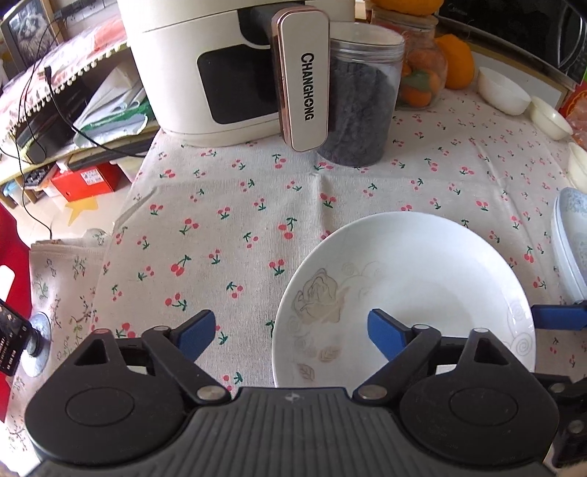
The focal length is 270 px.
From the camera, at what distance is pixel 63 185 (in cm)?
62.9

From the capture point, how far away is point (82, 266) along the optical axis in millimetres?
233

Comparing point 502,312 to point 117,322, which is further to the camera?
point 117,322

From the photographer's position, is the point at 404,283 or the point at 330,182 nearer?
the point at 404,283

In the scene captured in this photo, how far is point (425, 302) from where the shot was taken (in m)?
0.168

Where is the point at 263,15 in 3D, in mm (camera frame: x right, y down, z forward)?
(-19, -158, 133)

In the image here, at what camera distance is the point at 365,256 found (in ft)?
0.580

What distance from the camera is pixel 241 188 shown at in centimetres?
23.0

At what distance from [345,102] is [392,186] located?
8.4 centimetres

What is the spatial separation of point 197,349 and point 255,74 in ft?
0.673

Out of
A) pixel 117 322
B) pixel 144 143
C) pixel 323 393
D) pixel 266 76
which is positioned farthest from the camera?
pixel 144 143

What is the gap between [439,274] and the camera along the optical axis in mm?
172

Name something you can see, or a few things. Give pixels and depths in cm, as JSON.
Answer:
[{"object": "cherry-print tablecloth", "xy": [239, 205], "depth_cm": 22.1}, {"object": "white plate", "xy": [421, 286], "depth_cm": 17.3}, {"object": "white air fryer", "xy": [234, 66], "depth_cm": 17.9}, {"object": "orange", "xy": [455, 62], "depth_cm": 28.9}]

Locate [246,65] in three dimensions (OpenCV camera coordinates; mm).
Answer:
(-36, -147, 181)

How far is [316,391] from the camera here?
6.1cm

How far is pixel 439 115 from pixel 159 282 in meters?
0.362

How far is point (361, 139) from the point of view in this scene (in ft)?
0.701

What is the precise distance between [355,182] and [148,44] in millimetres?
217
